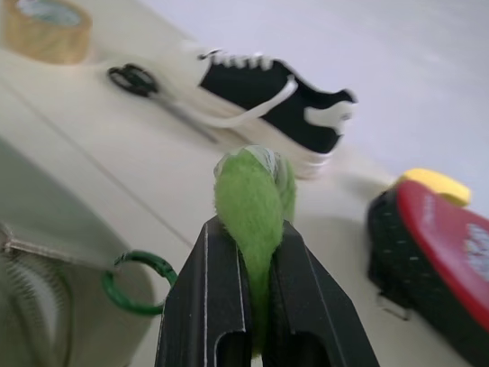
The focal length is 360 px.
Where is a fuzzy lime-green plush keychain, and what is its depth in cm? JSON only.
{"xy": [255, 188], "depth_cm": 7.7}
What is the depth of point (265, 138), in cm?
42.6
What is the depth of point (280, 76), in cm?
40.3
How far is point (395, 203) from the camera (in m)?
0.375
